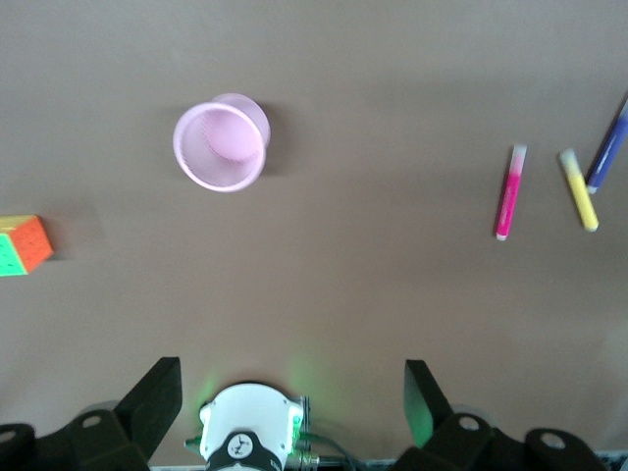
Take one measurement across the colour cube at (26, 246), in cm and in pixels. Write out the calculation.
Physical size ≈ 8.0 cm
Edge pixels: (26, 215), (26, 274)
Size in pixels = 274 - 215 = 59 px
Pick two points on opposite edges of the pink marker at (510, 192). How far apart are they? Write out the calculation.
Physical size ≈ 13.3 cm
Edge pixels: (500, 240), (521, 145)
Size in pixels = sqrt((521 - 500)^2 + (240 - 145)^2) = 97 px
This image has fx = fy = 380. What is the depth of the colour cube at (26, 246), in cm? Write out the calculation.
Distance = focal length * physical size / size in pixels = 380 * 8.0 / 59 = 51.5 cm
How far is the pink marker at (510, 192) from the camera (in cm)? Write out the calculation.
Distance = focal length * physical size / size in pixels = 380 * 13.3 / 97 = 52.1 cm
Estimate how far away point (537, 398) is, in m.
0.713
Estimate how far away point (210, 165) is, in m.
0.444
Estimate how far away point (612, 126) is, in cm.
48.0
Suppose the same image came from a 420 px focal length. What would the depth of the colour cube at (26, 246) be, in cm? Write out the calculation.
Distance = focal length * physical size / size in pixels = 420 * 8.0 / 59 = 56.9 cm
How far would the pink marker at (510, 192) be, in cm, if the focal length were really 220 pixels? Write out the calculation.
Distance = focal length * physical size / size in pixels = 220 * 13.3 / 97 = 30.2 cm
